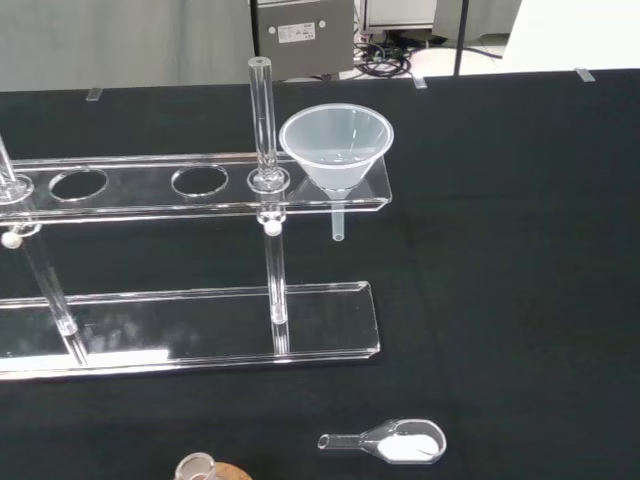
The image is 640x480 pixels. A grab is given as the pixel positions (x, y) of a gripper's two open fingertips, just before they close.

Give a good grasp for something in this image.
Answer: [[398, 476], [402, 414]]

